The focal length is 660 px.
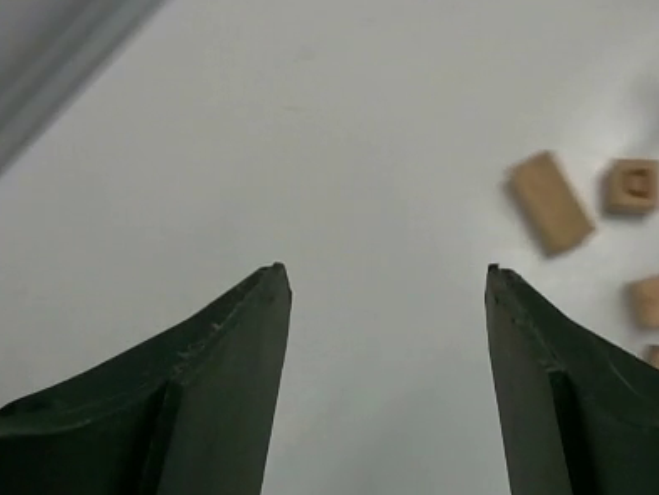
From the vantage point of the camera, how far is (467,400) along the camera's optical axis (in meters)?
0.411

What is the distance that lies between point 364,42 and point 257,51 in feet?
0.254

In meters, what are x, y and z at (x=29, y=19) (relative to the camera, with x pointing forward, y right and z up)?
(0.496, -0.218, 0.167)

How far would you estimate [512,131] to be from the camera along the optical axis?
42.0 centimetres

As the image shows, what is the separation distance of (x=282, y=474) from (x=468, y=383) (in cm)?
13.2

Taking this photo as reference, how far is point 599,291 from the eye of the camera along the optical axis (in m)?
0.397

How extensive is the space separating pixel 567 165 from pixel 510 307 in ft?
1.073

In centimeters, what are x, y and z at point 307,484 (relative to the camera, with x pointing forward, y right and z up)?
(42.9, -1.2, -14.8)

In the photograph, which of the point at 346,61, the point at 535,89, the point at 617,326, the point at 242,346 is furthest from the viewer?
the point at 346,61

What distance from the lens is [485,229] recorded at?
418mm

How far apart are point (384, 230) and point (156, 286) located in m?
0.161

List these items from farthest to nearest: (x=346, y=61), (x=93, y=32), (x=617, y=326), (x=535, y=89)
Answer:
1. (x=93, y=32)
2. (x=346, y=61)
3. (x=535, y=89)
4. (x=617, y=326)

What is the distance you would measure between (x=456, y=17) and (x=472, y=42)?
2.1 cm

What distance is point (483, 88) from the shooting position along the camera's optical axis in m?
0.428

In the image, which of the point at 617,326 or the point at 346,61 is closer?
the point at 617,326

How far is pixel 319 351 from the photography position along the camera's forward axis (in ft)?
1.432

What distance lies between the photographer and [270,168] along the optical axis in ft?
1.499

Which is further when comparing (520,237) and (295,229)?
(295,229)

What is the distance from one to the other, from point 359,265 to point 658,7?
264 millimetres

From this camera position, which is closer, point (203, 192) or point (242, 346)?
point (242, 346)

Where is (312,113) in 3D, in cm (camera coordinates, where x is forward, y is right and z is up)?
(45.4, -1.1, 9.3)

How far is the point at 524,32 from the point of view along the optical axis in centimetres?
42.4

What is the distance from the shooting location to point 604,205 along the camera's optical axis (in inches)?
15.82
